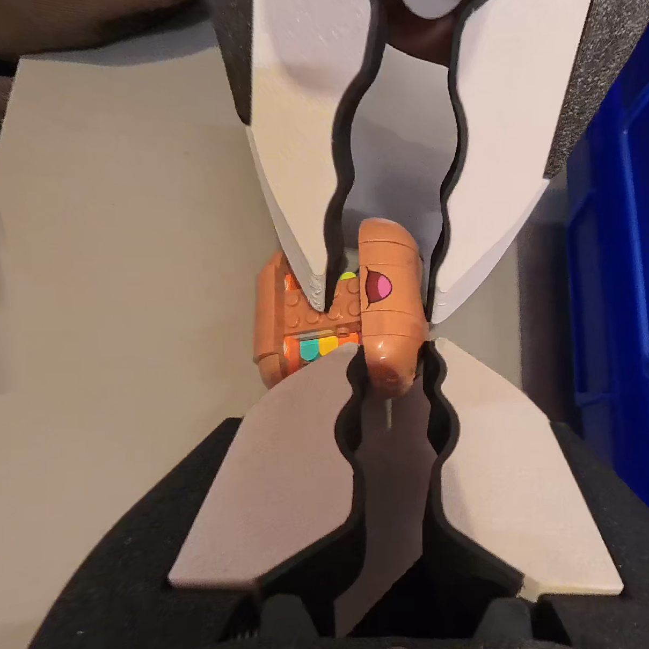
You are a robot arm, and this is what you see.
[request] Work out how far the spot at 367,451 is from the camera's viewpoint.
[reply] Approximately 0.178 meters.
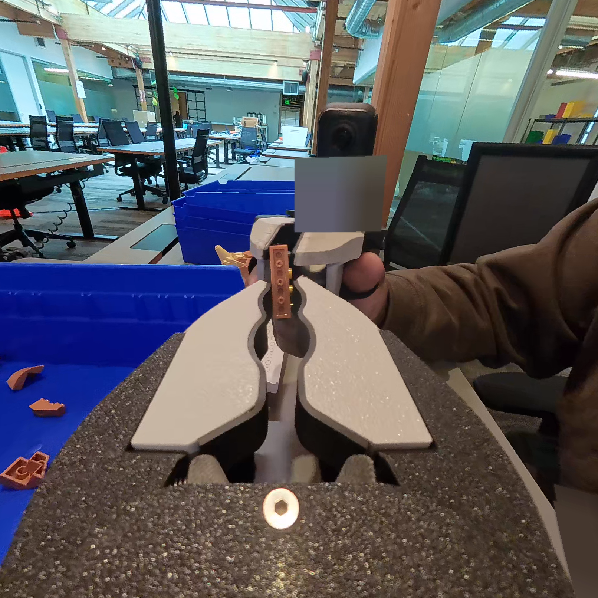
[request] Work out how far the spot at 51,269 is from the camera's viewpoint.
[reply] Approximately 0.246 meters.
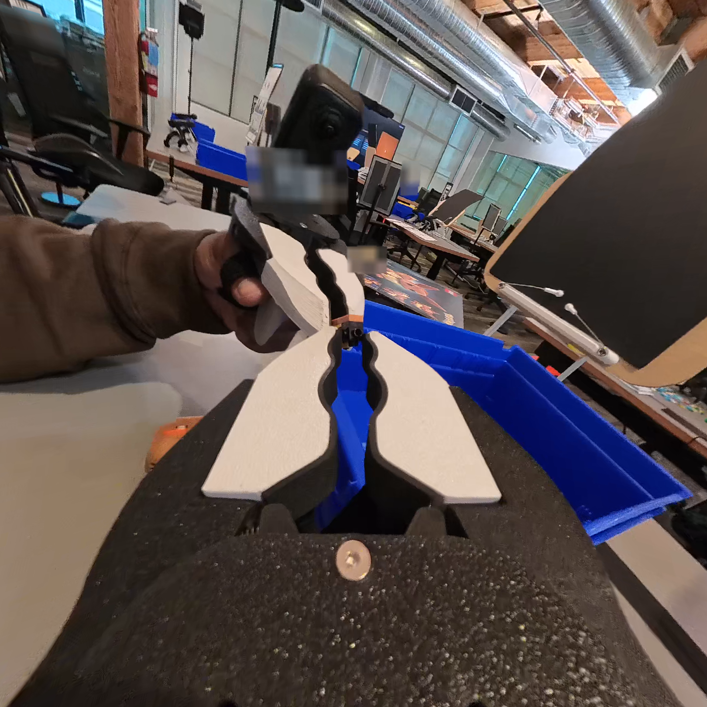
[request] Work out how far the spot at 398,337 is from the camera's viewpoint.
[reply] Approximately 0.304 meters.
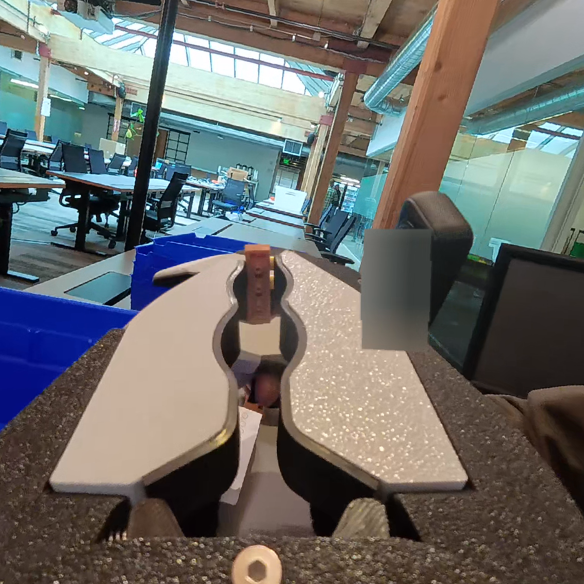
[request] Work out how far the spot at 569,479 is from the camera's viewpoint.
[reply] Approximately 0.389 meters.
